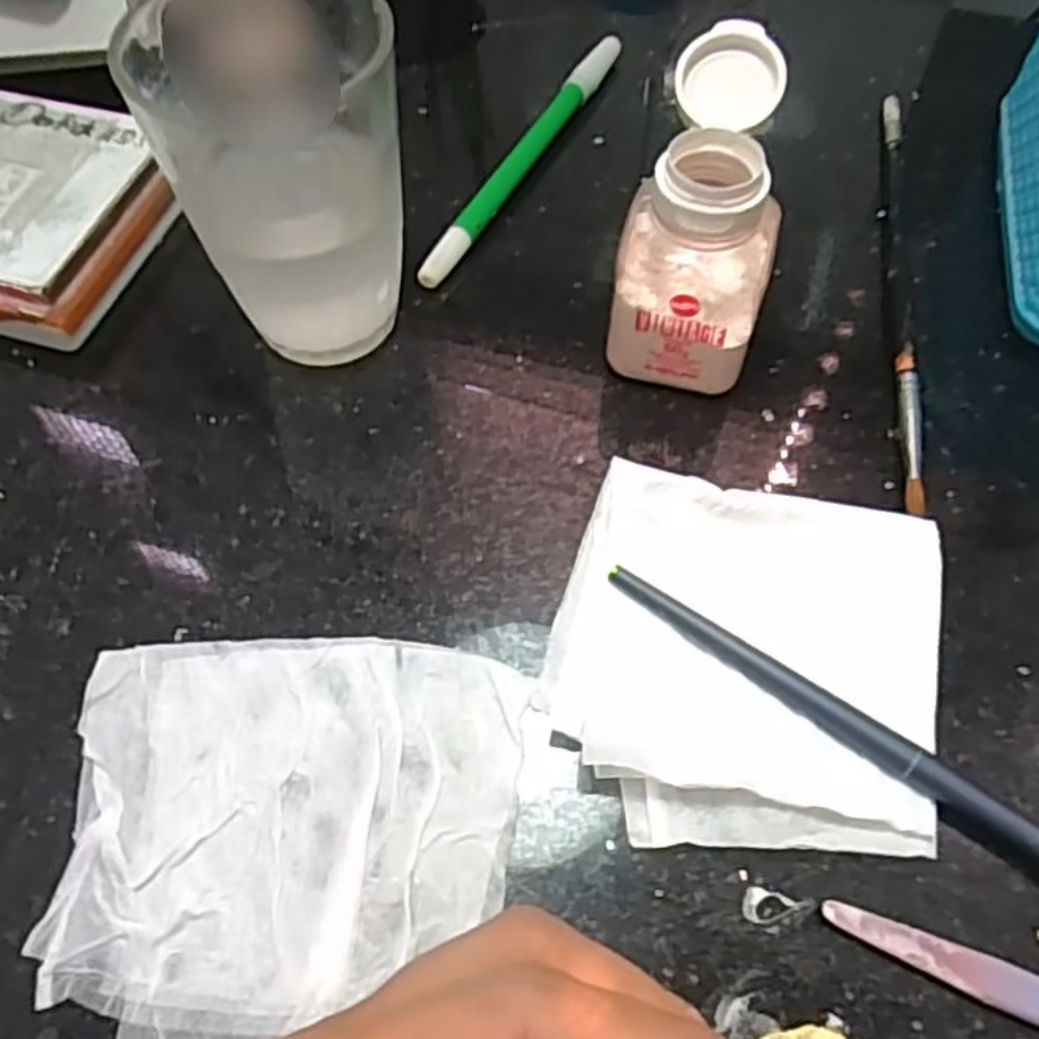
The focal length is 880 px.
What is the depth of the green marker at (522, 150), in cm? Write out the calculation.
Edge pixels: (618, 39), (420, 286)
Physical size across the view ≈ 11.5 cm
Size in the image = sqrt((618 - 420)^2 + (286 - 39)^2) = 317 px
Distance = focal length * physical size / size in the image = 880 * 11.5 / 317 = 31.9 cm
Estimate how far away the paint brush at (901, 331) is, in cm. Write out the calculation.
Edge pixels: (882, 100), (912, 514)
Physical size across the view ≈ 13.6 cm
Size in the image = sqrt((912 - 882)^2 + (514 - 100)^2) = 415 px
Distance = focal length * physical size / size in the image = 880 * 13.6 / 415 = 28.8 cm
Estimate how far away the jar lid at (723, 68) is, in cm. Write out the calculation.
Edge pixels: (674, 74), (787, 74)
Physical size across the view ≈ 3.1 cm
Size in the image = 787 - 674 = 113 px
Distance = focal length * physical size / size in the image = 880 * 3.1 / 113 = 24.1 cm
